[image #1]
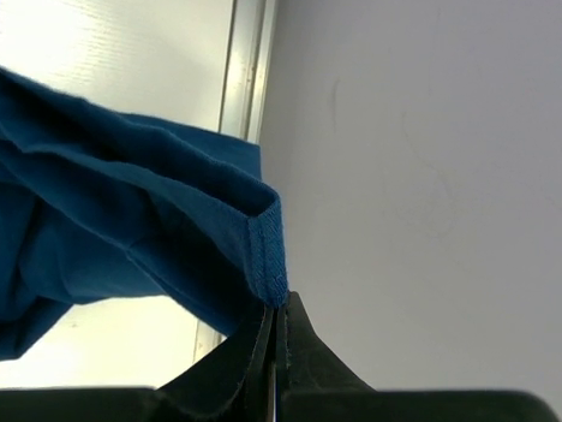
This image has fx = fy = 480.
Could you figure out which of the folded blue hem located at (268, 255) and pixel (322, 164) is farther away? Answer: pixel (322, 164)
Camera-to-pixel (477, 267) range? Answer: 11.2in
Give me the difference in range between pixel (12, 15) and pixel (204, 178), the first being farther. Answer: 6.9in
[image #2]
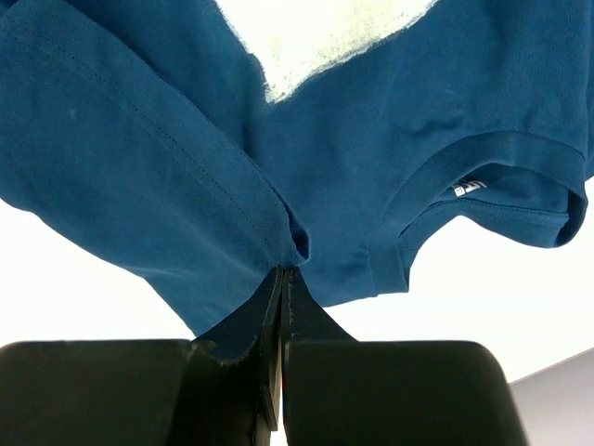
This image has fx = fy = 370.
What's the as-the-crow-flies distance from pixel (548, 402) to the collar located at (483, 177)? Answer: 14.3in
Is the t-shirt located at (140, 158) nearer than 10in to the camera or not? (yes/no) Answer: yes
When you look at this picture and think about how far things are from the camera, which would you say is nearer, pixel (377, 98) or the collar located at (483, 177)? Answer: pixel (377, 98)
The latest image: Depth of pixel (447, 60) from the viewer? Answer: 7.8in
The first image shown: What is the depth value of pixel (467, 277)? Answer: 11.4in
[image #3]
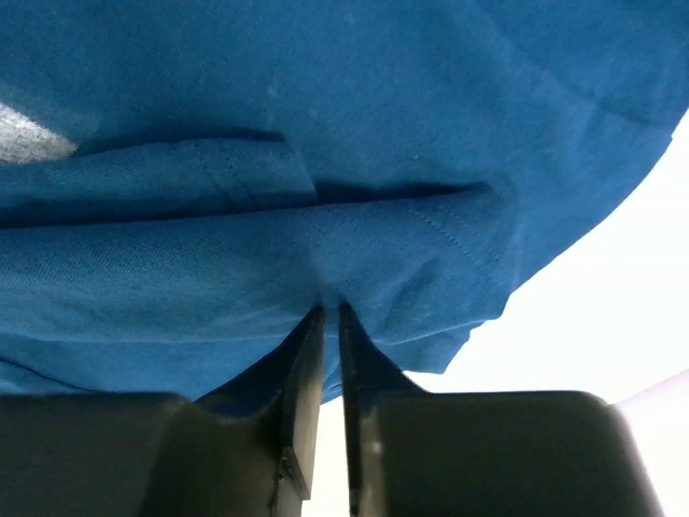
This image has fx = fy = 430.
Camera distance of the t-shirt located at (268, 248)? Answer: 4.7in
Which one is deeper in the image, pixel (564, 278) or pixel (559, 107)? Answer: pixel (564, 278)
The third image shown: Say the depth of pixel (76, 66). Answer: 3.6in
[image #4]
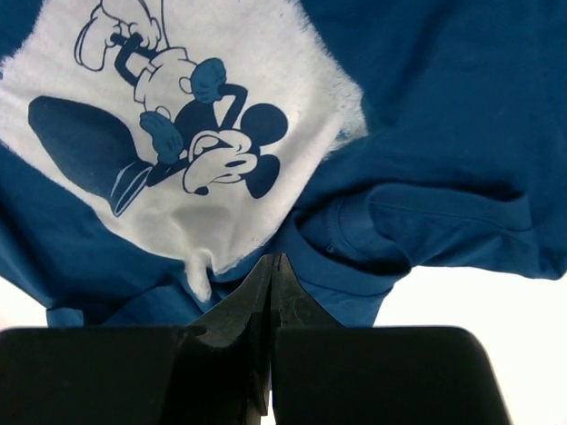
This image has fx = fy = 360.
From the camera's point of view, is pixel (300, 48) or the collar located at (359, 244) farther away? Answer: the collar located at (359, 244)
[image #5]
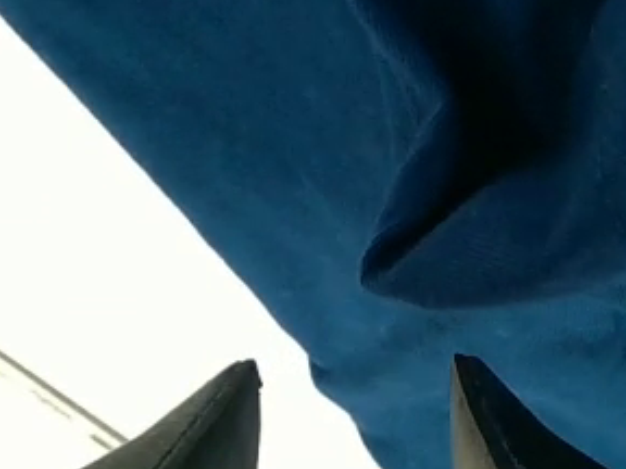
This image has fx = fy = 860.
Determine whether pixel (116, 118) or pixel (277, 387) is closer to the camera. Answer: pixel (116, 118)
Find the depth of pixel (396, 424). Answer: 8.7in
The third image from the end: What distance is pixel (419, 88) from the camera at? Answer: 4.4in
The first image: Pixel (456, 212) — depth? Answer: 11.7in
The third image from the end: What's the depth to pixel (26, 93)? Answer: 3.6in
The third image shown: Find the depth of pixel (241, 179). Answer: 4.3in
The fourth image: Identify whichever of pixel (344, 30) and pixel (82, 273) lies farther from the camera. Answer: pixel (82, 273)
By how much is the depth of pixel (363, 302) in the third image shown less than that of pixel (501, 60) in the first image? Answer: 5.4in
